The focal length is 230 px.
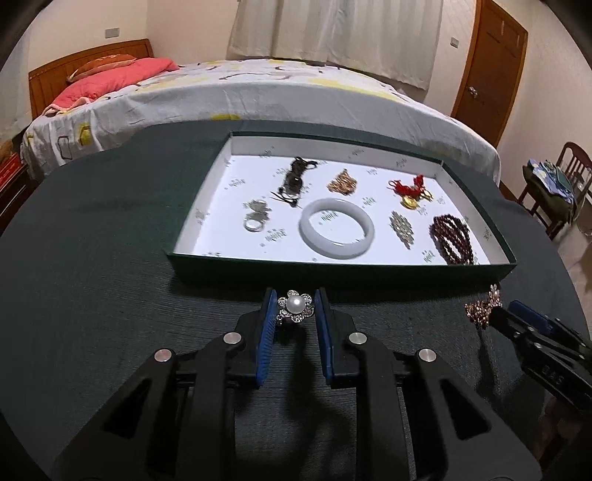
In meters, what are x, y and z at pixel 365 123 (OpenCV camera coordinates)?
(0.164, -0.275, 0.480)

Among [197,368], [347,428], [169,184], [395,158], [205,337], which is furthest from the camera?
[395,158]

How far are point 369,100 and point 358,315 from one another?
0.50m

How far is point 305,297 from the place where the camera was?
0.12 metres

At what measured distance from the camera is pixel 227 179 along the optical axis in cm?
24.9

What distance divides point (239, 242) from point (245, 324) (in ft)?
0.36

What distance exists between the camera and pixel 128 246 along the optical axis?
0.553 ft

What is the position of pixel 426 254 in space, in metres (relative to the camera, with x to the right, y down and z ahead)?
(0.128, 0.015, 0.199)

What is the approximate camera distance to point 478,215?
0.740 feet

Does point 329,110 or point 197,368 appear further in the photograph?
point 329,110

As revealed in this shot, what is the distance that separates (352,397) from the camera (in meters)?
0.11

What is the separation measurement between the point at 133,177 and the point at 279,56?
5.658 ft

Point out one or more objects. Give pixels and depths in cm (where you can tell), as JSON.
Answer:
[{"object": "wooden door", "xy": [484, 63]}, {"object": "white bangle", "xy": [336, 226]}, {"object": "red-and-gold charm", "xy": [409, 190], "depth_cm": 25.6}, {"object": "pearl", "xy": [296, 305], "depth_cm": 12.0}, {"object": "bed", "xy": [240, 96], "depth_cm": 45.9}]

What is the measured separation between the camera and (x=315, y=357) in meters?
0.13

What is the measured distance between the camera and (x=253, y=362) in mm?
66

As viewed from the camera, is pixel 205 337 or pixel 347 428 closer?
pixel 347 428

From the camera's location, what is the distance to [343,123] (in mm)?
483

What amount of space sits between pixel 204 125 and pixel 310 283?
450mm
